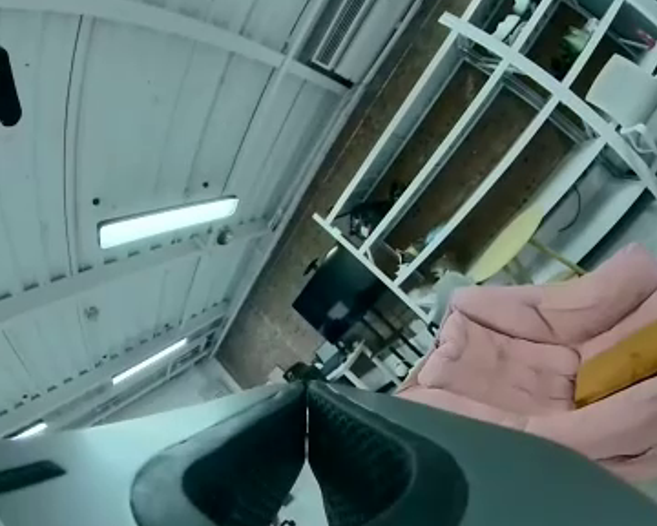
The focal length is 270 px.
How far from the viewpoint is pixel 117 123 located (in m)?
1.298

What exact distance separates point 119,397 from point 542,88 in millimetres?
6781

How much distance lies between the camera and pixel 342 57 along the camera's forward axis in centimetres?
199.1

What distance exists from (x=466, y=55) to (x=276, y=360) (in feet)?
15.987

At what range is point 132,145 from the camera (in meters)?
1.486

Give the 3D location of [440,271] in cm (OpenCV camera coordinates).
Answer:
(94.6, 7.3, 225.7)

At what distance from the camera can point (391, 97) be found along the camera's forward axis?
8.020ft

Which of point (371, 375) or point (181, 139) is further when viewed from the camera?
point (371, 375)

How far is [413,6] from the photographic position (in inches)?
74.98

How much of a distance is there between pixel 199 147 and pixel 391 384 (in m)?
3.364

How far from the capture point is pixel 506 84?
6.177 feet

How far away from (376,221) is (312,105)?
1.473 m

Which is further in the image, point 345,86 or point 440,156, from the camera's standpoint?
point 345,86

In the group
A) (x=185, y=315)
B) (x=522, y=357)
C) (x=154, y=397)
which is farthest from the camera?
(x=154, y=397)

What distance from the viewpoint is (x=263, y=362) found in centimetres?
481.9

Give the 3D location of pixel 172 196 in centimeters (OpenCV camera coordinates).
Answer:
(-133.7, -56.9, 212.3)

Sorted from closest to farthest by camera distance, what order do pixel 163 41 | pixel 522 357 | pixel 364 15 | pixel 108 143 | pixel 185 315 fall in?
pixel 522 357 < pixel 163 41 < pixel 108 143 < pixel 364 15 < pixel 185 315

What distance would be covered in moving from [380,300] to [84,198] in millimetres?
2854

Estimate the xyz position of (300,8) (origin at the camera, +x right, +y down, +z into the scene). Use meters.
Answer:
(-0.187, -1.917, 1.612)

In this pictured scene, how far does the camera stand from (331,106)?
2.866 m

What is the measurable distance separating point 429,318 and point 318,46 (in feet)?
7.687

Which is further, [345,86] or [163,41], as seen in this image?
[345,86]

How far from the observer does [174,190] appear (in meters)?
2.092
